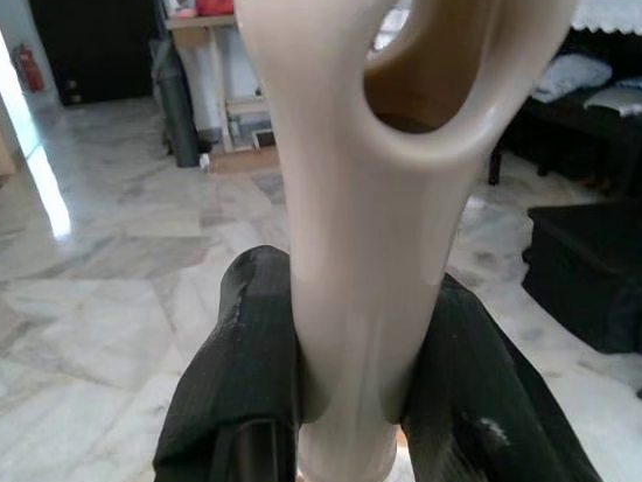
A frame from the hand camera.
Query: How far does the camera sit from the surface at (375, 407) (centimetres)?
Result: 7.7 cm
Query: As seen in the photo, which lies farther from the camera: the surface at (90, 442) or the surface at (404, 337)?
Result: the surface at (90, 442)
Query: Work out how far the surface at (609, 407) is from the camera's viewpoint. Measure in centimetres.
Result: 98.6 cm
